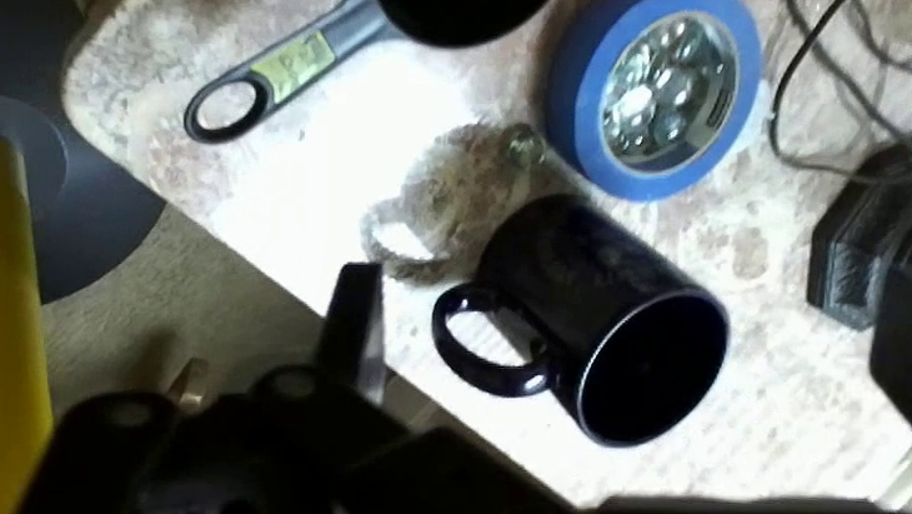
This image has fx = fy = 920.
Which way does the dark mug need to move, left or right, to be horizontally centred in the photo?
left
Does the dark mug come in wider than 1.7 inches?
yes
